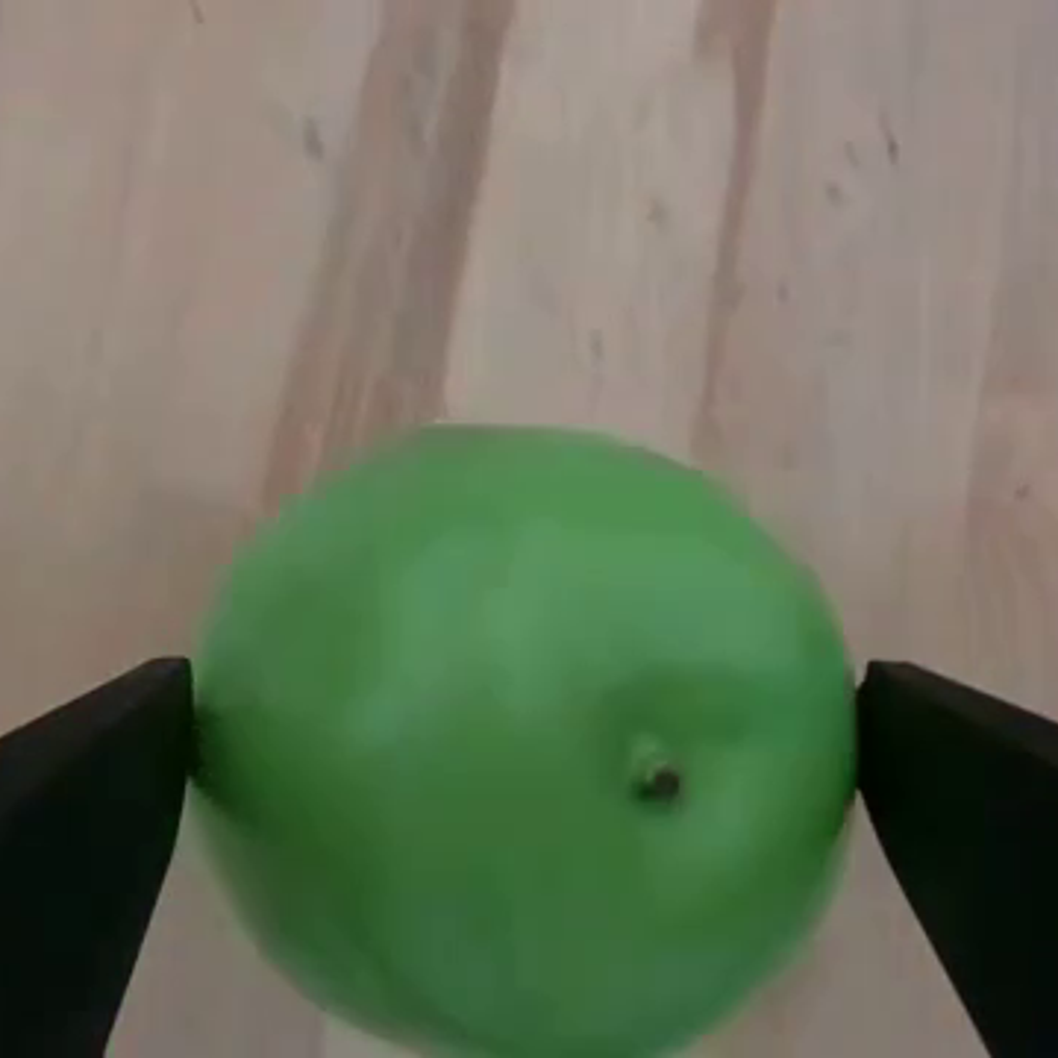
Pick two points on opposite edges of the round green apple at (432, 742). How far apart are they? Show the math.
True size: about 6.7 cm
Opposite edges: (201, 742), (850, 742)
Size in the image = 850 - 201 = 649 px
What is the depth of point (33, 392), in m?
0.160
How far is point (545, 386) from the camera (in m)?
0.161
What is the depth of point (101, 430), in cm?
16.0
